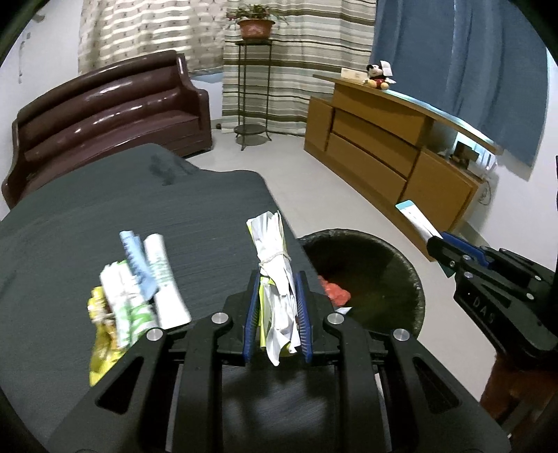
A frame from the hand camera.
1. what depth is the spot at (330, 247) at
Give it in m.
Roughly 0.368 metres.
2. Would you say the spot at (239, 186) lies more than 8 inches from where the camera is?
Yep.
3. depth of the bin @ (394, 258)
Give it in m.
Roughly 0.325 metres.
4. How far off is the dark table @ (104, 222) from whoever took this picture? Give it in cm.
Roughly 20.1 centimetres.
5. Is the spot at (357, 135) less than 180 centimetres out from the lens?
Yep.
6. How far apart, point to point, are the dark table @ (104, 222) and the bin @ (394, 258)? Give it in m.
Roughly 0.435 metres.
